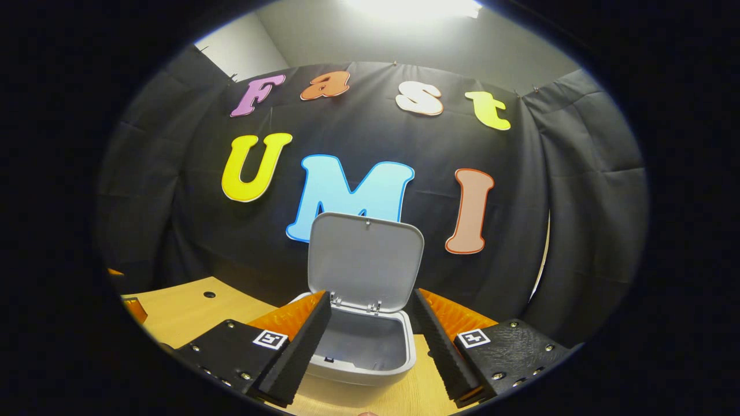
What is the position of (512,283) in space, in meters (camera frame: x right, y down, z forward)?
(0.497, 0.282, 0.466)

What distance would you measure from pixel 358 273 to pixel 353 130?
0.484 meters

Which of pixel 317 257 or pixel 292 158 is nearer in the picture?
pixel 317 257

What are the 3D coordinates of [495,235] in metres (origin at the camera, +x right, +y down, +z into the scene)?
(0.407, 0.083, 0.506)

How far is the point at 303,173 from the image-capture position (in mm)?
531

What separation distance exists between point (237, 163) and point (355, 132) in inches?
18.35

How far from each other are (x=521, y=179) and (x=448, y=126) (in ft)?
1.112

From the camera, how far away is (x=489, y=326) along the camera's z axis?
7.1cm

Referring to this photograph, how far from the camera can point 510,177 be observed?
1.636 ft

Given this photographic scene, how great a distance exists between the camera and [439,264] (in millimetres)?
512

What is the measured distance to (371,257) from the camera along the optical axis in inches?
11.13

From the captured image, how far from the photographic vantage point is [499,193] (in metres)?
0.502

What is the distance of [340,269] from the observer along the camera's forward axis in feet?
0.965

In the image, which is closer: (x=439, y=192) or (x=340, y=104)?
(x=439, y=192)

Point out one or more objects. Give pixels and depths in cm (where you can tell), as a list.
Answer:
- bin (363, 347)
- raised lid (363, 259): 28.5 cm

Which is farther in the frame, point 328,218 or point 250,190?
point 250,190

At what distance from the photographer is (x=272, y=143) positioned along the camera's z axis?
54.7 centimetres

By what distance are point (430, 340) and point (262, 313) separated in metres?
0.693
